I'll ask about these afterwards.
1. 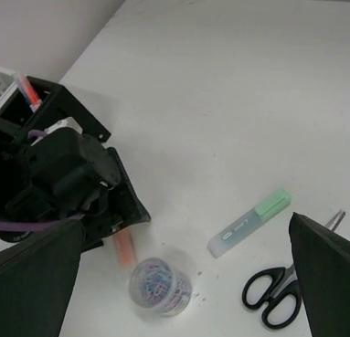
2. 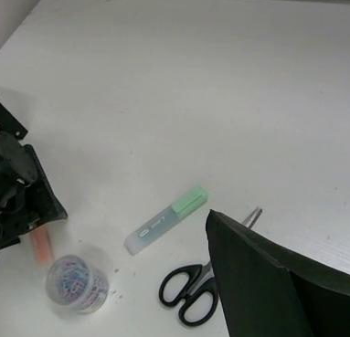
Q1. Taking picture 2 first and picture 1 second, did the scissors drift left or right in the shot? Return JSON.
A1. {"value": "right"}

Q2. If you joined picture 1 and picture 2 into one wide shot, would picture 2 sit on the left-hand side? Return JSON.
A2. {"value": "no"}

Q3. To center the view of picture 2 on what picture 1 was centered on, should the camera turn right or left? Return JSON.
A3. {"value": "left"}

